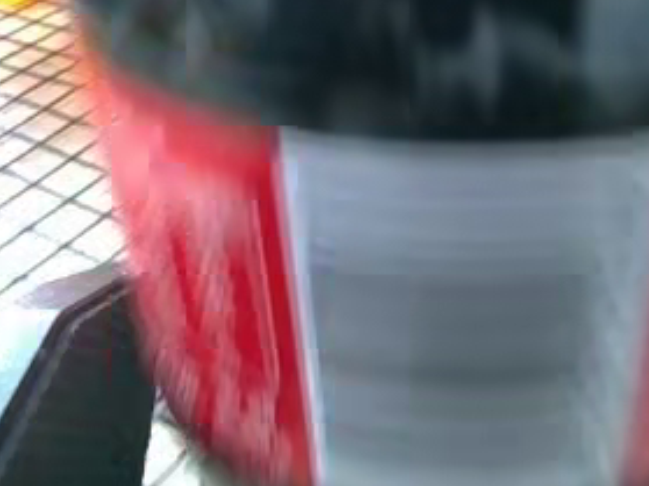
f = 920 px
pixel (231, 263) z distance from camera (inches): 2.5
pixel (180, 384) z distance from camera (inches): 3.0
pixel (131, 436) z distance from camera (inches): 3.4
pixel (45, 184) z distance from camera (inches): 9.5
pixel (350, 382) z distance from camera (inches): 2.5
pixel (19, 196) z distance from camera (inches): 9.4
